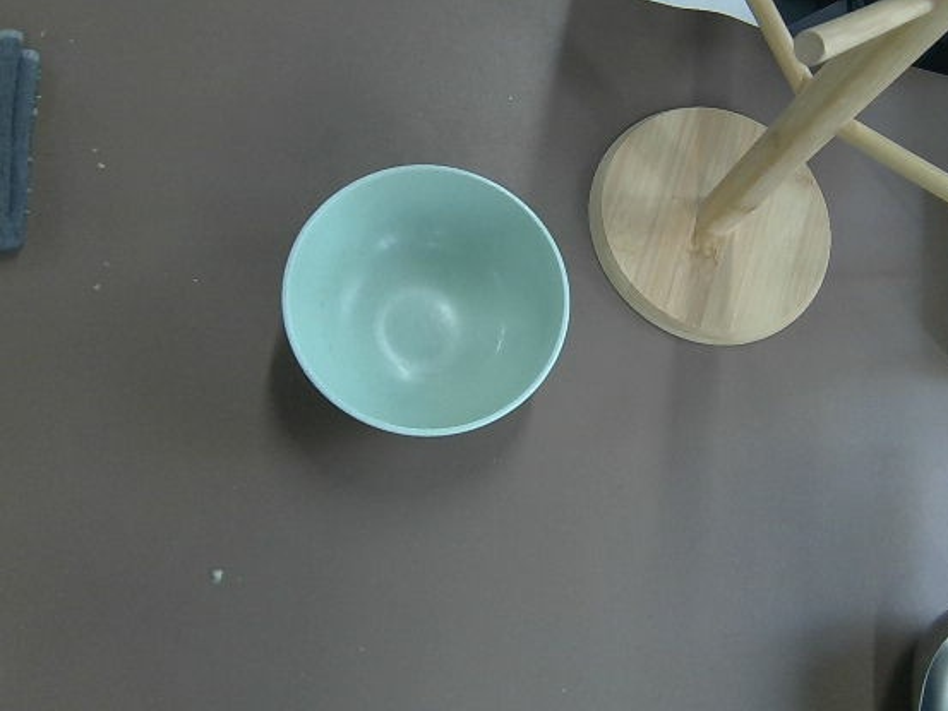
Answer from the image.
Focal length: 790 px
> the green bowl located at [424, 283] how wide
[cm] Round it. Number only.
13
